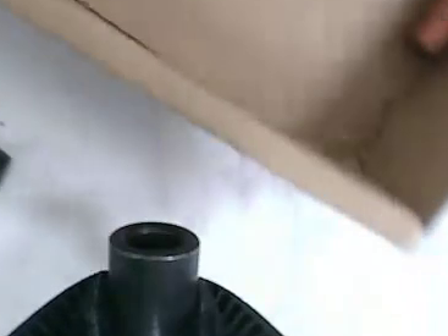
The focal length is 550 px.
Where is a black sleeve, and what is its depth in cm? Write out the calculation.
Location: (154, 310)
Opposite edges: (103, 311), (197, 314)
Size in pixels = √((197 − 103)² + (314 − 311)²) = 94 px
Physical size ≈ 2.1 cm
Distance = focal length × physical size ÷ size in pixels = 550 × 2.1 ÷ 94 = 12.3 cm
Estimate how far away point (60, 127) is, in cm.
13.0
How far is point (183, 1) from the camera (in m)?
0.123
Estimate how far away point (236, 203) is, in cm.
13.7
